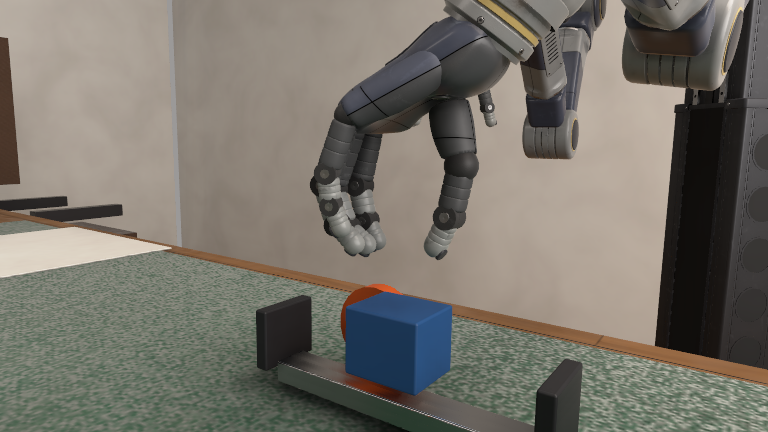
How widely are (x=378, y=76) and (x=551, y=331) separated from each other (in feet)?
1.35

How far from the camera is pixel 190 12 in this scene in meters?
3.43

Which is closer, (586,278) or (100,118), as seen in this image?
(586,278)

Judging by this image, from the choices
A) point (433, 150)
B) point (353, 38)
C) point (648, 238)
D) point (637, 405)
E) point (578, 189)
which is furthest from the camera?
point (353, 38)

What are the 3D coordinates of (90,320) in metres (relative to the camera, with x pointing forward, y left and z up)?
(0.588, 0.332, -0.118)

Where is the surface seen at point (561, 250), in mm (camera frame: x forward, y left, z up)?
(2197, -751, -146)

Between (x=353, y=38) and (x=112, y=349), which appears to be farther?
(x=353, y=38)

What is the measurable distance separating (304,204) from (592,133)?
1.63 meters

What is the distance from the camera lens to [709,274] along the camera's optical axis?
3.004 ft

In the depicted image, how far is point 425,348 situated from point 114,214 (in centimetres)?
230.7

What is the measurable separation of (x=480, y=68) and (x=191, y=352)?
38.7cm

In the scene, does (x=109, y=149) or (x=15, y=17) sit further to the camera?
(x=109, y=149)

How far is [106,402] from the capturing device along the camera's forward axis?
40.5 centimetres

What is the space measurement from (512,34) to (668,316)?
93.3 centimetres

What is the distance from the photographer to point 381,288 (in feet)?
1.41

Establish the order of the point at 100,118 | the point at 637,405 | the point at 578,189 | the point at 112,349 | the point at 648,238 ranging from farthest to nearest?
the point at 100,118
the point at 578,189
the point at 648,238
the point at 112,349
the point at 637,405

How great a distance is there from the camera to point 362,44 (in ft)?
8.76

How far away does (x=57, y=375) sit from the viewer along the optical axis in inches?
17.72

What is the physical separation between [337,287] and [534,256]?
5.501ft

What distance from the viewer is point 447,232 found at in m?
0.34

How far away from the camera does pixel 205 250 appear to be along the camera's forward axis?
11.854ft

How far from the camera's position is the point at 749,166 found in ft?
2.81

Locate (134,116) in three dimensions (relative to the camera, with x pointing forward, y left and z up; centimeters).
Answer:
(329.1, 158.0, 63.0)
